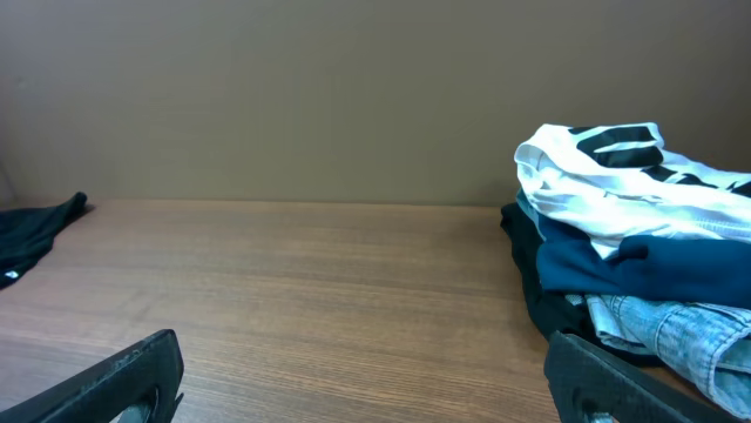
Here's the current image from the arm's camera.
Q: If the hand sits mid-frame, which side of it, right or left, has more room to spare because of the white garment at pixel [618, 203]? Answer in JSON.
A: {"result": "left"}
Q: Which way should a virtual pan shift the view, right or left, so that the white garment at pixel [618, 203] drifts toward the centre? Answer in JSON.
A: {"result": "right"}
